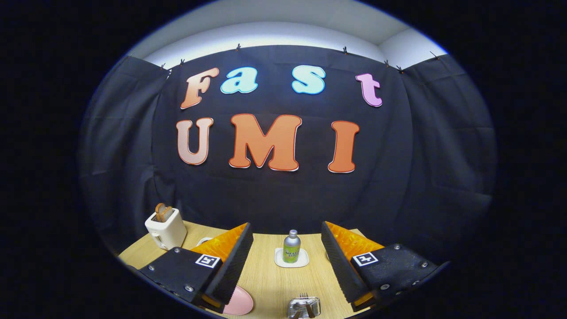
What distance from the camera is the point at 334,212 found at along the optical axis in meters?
0.80

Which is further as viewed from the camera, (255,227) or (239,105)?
(255,227)

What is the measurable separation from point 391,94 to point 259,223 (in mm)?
1339

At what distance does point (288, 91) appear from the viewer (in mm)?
709

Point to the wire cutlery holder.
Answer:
[304,307]

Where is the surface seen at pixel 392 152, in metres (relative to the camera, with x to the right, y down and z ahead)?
(0.675, -0.097, 0.746)

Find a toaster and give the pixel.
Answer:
[165, 228]

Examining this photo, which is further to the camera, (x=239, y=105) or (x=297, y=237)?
(x=239, y=105)

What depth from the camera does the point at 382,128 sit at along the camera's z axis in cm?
73.6

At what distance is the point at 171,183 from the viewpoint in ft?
2.60

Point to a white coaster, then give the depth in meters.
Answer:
(280, 262), 0.470 meters

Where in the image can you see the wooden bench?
(270,279)

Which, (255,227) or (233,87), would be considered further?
(255,227)

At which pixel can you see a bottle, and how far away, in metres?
[291, 246], 0.437 metres

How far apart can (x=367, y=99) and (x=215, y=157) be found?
1010 millimetres

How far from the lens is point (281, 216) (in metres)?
0.80

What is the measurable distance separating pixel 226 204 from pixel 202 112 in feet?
2.16

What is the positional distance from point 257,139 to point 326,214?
62.8cm

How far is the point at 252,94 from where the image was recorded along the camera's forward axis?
711 mm

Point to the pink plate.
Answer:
[239, 303]

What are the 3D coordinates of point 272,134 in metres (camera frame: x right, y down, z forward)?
(-0.076, -0.181, 0.733)

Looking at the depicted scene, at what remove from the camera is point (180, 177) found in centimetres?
78.1

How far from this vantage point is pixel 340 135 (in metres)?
0.74
